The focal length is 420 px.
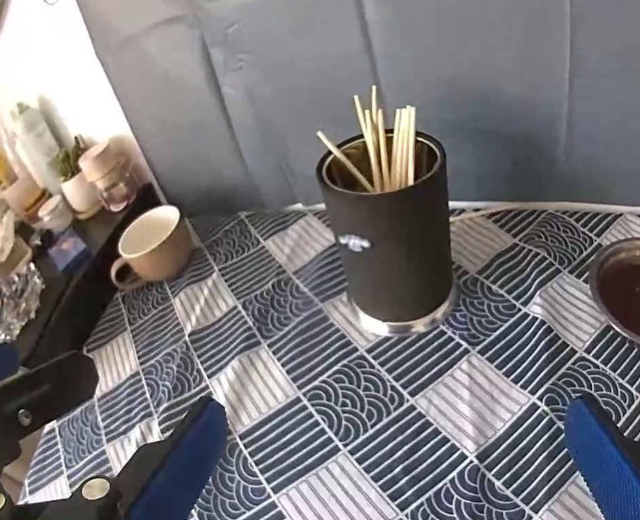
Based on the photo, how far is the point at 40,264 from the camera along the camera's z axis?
0.57 m

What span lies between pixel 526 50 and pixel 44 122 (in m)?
0.71

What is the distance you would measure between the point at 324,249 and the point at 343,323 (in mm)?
119

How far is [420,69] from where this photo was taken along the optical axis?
401 millimetres

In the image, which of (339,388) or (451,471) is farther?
(339,388)

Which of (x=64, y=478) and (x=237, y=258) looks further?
(x=237, y=258)

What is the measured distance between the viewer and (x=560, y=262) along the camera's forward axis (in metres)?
0.41

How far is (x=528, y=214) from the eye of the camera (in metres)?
0.47

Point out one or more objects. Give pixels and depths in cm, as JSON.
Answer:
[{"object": "beige mug", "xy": [156, 245], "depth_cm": 50.8}, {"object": "black cylindrical holder", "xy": [392, 252], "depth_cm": 33.9}]

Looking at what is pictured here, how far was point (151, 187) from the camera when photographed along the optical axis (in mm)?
645

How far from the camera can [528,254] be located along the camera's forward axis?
42.9cm

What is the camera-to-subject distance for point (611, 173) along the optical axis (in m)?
0.41

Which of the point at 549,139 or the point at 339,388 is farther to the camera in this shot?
the point at 549,139

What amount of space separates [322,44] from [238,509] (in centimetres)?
45.7

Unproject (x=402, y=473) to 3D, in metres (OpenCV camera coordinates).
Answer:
(0.061, 0.172, 0.303)

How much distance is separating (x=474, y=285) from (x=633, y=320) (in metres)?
0.17

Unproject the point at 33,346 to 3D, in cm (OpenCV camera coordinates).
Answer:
(-37.1, 10.1, 43.8)

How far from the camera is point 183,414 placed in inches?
15.63
